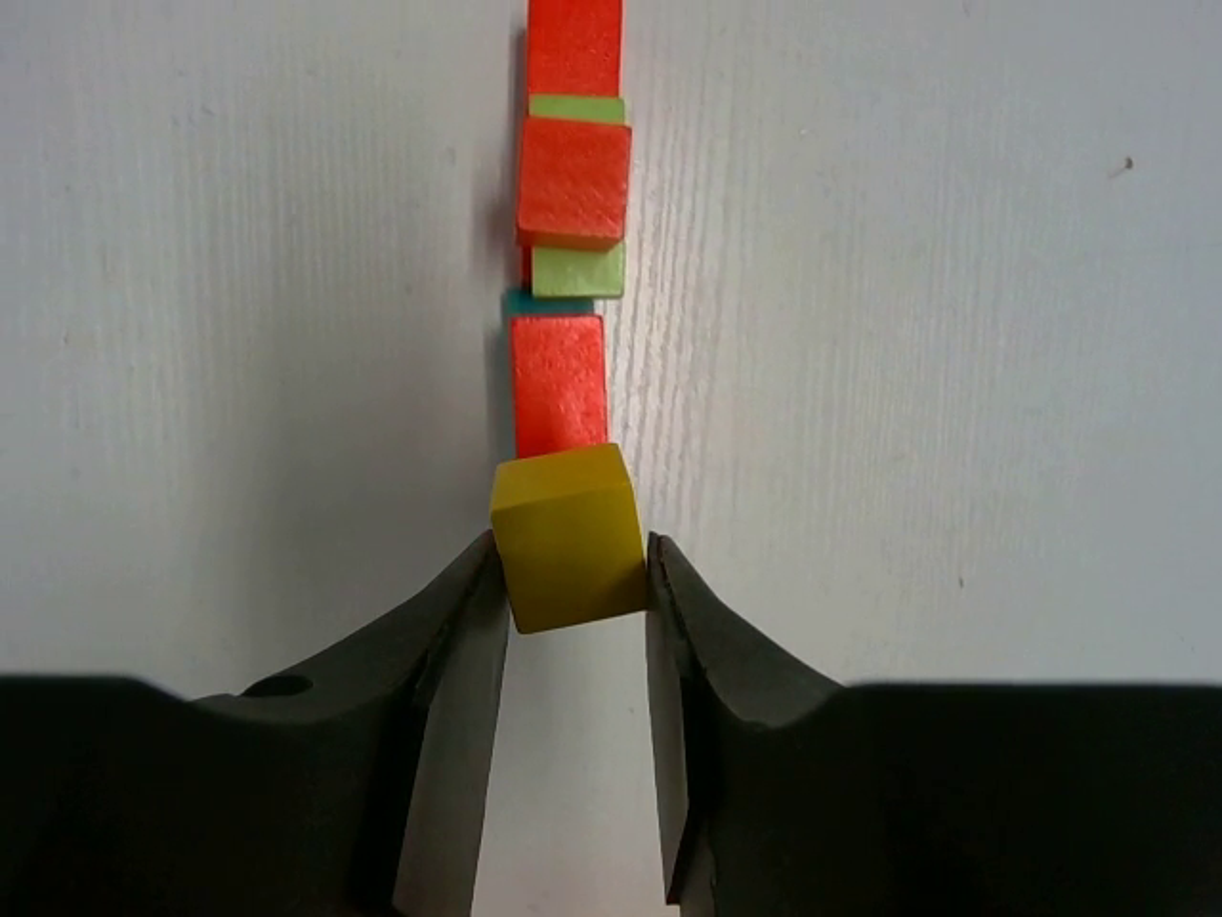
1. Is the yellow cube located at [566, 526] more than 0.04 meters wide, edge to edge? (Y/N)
N.
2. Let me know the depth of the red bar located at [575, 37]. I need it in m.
0.197 meters.
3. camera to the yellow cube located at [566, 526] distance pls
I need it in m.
0.129 meters.
